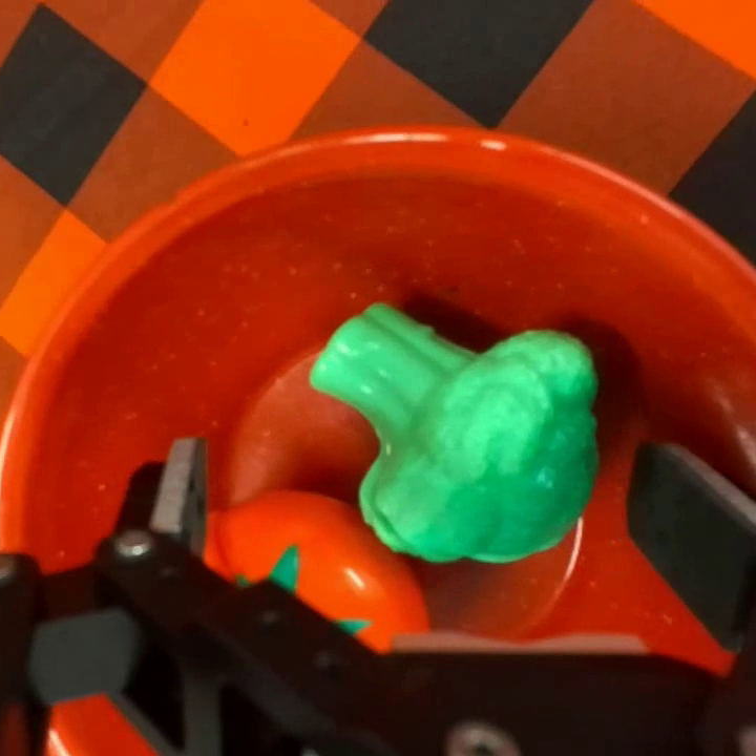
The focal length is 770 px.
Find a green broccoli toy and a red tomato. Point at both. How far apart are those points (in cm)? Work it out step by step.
Green broccoli toy: pixel (481, 476), depth ≈ 14.8 cm
Red tomato: pixel (355, 579), depth ≈ 16.2 cm
Offset in the image plane ≈ 3.3 cm
Depth offset = 16.2 - 14.8 = 1.4 cm
Straight-line distance = √(offset in the image plane² + depth offset²) = √(3.3² + 1.4²) = 3.6 cm
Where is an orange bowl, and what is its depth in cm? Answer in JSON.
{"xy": [458, 224], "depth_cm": 15.5}
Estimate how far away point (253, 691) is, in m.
0.087
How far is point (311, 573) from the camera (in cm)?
16.2
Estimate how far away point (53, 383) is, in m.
0.161
